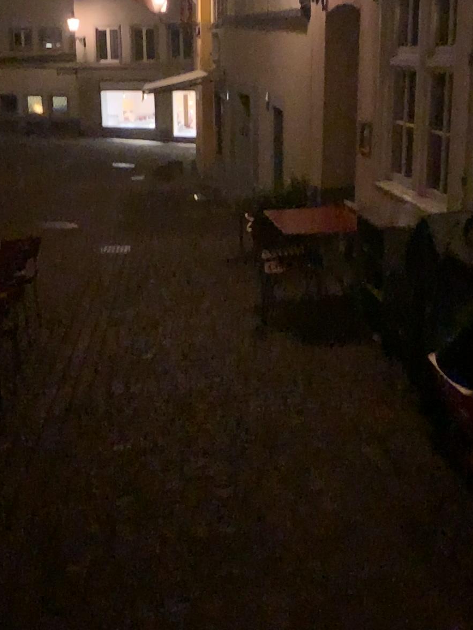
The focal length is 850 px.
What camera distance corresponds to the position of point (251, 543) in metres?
3.18

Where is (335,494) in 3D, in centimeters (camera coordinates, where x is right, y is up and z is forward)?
(40, -73, 356)

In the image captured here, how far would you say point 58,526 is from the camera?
3374 mm

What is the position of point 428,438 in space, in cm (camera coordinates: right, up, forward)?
(91, -58, 411)

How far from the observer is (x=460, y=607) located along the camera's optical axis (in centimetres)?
276

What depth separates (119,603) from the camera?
284 cm

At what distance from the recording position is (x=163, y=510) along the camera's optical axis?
346 centimetres

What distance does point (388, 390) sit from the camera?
484 centimetres

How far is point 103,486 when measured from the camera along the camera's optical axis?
12.2ft

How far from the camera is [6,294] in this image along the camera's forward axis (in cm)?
458

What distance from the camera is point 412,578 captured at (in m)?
2.92
